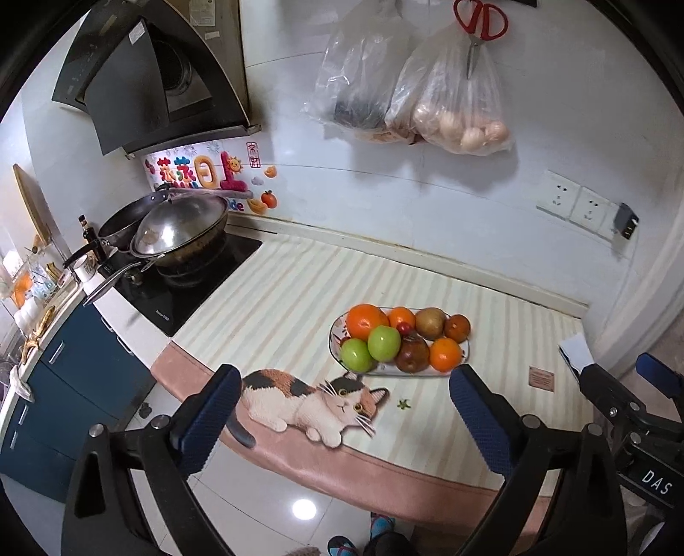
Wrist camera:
**Question:** Distance of the oval white plate seen at column 466, row 356 relative to the black cooktop seen at column 184, row 291? Use cm.
**Answer:** 71.6 centimeters

**Question:** Which is the more distant of the black cooktop and the brown kiwi?
**Answer:** The black cooktop

**Question:** how wide would u say the brown kiwi is
Use cm.
**Answer:** 5.6 centimeters

